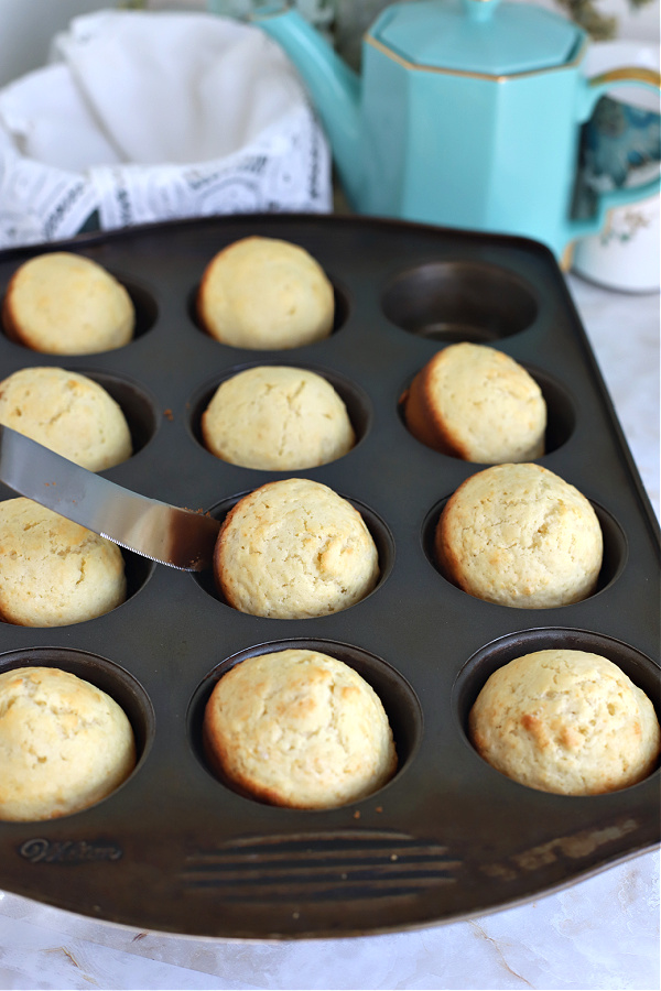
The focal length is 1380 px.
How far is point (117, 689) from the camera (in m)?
0.436
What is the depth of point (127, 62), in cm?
68.7
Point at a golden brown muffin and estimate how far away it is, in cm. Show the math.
Location: (298, 731)
Endpoints: (207, 707), (394, 755)
Size in the image = sqrt((394 - 207)^2 + (755 - 707)^2) = 193 px
Actual size: about 5.7 cm
Distance = focal length * actual size / size in the image = 1380 * 5.7 / 193 = 40.8 cm
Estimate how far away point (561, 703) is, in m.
0.417
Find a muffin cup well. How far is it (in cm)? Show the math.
Location: (459, 302)
Endpoints: (381, 298), (537, 305)
Size in the image = sqrt((537 - 381)^2 + (305 - 298)^2) = 156 px
Actual size: about 6.9 cm
Distance = focal length * actual size / size in the image = 1380 * 6.9 / 156 = 61.0 cm
